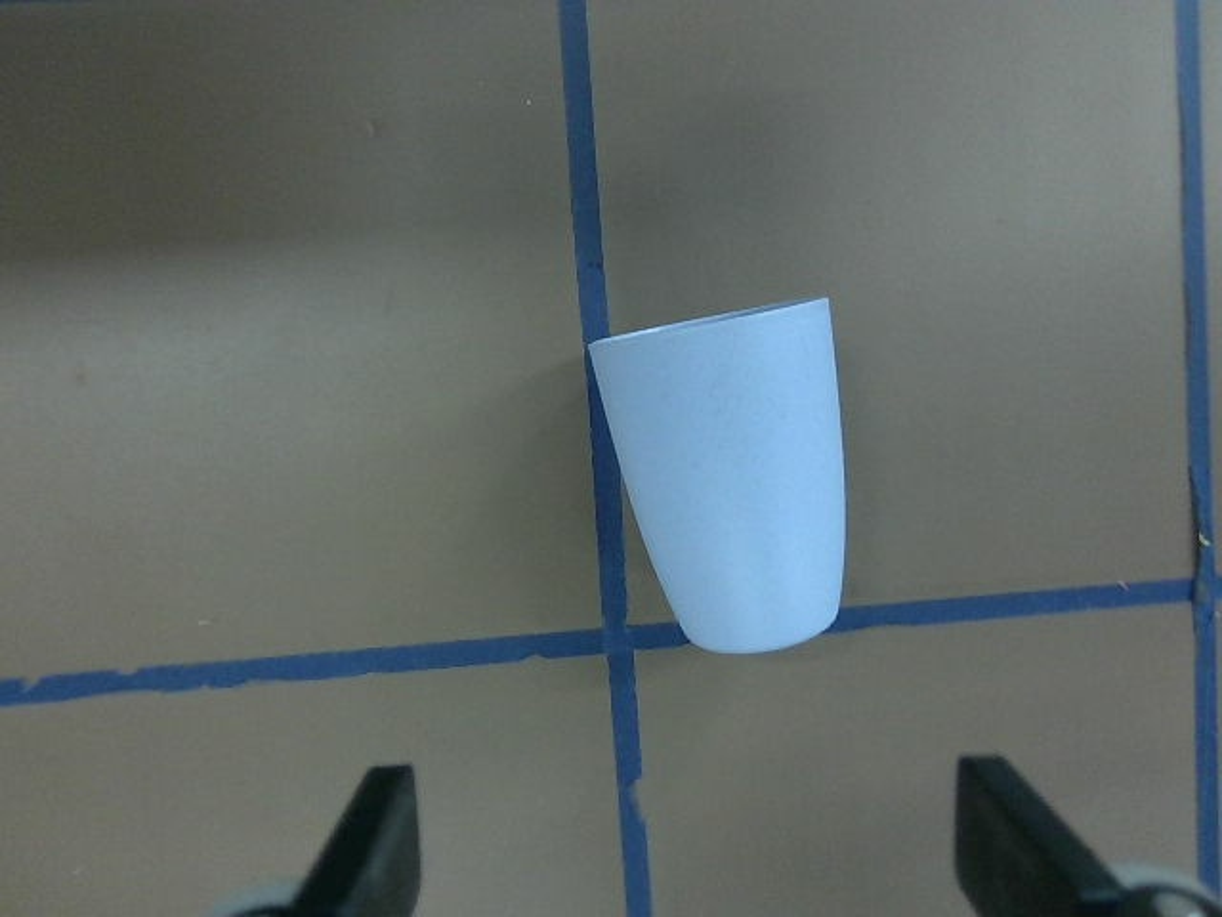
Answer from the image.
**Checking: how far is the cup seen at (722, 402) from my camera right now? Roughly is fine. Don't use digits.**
Twenty-five centimetres

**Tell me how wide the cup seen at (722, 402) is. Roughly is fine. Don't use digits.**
Seven centimetres

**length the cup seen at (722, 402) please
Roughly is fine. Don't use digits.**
Eleven centimetres

